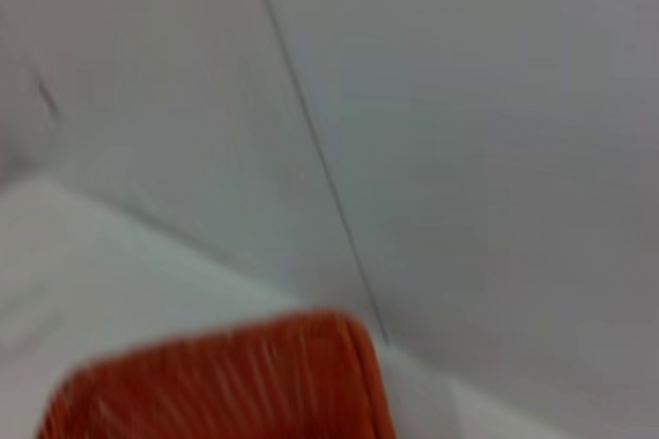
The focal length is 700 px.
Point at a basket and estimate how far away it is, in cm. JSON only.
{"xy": [261, 417], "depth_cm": 45.6}
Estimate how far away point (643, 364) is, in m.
0.333
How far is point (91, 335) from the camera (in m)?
0.586
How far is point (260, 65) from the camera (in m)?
0.382
